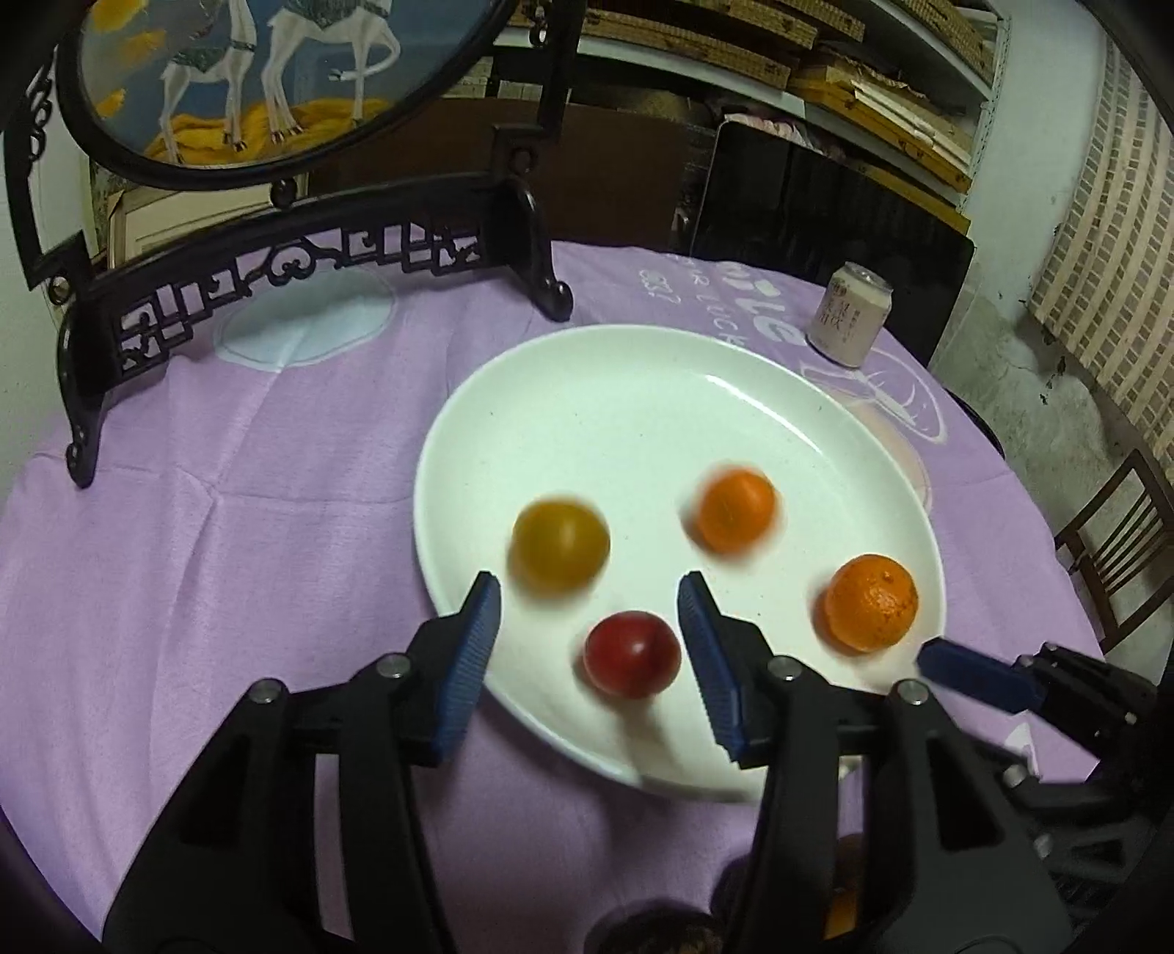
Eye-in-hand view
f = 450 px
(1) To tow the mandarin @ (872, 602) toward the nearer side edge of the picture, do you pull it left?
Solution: no
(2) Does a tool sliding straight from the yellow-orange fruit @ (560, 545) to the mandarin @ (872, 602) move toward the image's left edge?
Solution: no
